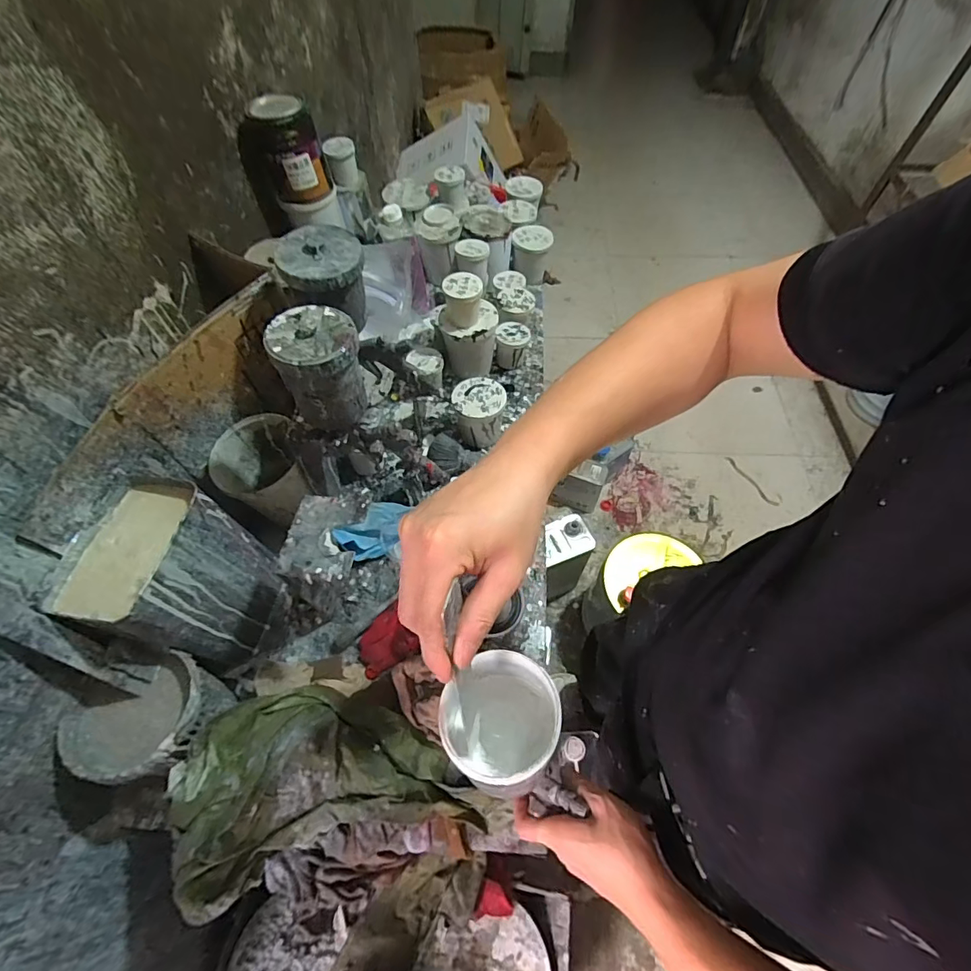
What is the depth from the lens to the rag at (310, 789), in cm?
54.8
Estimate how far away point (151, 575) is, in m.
0.541
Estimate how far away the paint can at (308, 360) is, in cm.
56.1
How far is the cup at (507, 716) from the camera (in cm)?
38.8
